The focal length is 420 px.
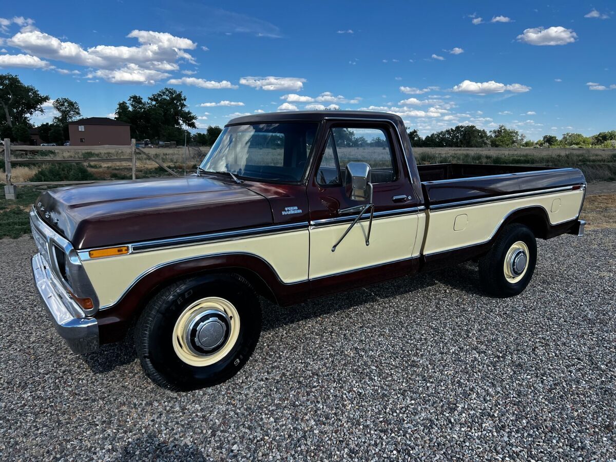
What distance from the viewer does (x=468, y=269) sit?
18.7ft

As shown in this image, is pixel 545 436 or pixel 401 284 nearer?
pixel 545 436

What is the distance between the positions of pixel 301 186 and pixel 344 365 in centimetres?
145

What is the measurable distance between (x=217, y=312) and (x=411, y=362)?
161cm

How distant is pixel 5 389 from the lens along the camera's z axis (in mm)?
2945

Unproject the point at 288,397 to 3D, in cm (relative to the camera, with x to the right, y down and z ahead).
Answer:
(-14, 115, 290)

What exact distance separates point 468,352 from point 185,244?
2482 mm

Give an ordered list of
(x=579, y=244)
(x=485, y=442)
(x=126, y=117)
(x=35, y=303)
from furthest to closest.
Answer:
(x=126, y=117)
(x=579, y=244)
(x=35, y=303)
(x=485, y=442)

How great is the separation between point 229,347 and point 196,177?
1676 millimetres

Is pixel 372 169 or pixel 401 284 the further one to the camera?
pixel 401 284

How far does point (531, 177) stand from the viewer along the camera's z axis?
4.66 m

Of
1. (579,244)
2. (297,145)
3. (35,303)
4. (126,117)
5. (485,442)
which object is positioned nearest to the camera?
(485,442)

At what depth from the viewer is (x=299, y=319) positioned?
13.5 ft

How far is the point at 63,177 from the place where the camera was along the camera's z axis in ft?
49.4

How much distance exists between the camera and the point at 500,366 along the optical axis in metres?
3.32

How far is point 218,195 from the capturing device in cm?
305

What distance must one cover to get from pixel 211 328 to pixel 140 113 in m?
80.8

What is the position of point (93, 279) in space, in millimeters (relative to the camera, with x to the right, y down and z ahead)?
(-1250, 283, 2443)

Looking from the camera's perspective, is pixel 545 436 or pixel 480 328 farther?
pixel 480 328

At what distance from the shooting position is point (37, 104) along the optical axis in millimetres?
76188

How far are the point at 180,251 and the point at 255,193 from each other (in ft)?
2.45

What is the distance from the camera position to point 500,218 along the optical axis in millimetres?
4449

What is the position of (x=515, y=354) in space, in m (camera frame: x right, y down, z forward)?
(1.74, 1.03, 3.51)
